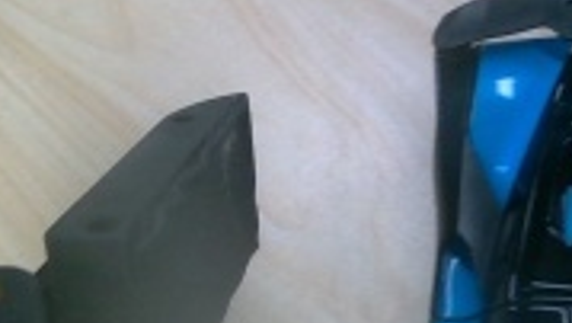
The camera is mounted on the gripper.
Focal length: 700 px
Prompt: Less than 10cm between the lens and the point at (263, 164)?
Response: No.

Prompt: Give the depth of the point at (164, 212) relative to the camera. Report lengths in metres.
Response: Around 0.074m.

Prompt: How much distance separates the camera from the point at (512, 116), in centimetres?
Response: Around 11.9cm.

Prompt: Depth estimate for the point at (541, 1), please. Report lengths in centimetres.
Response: Around 12.4cm.

